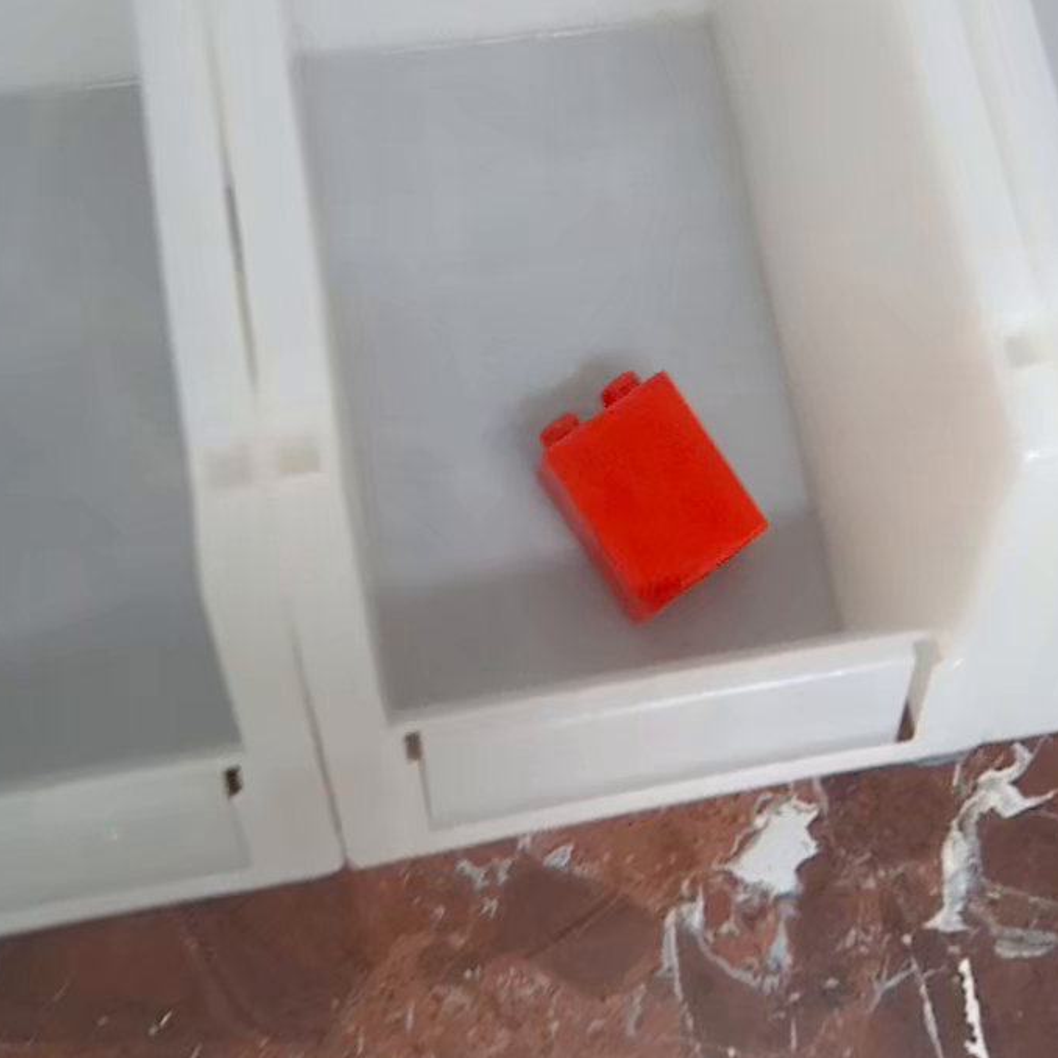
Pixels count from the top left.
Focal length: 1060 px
> Depth check: which is nearer the camera, the containers or the red brick? Tell me briefly.
The containers, by the look of it.
> need width of the red brick
Tell me briefly.
It measures about 3.4 cm.
> Tell me the distance between the red brick at (651, 492) and the containers at (266, 328). Tell me briefly.
roughly 9.1 cm
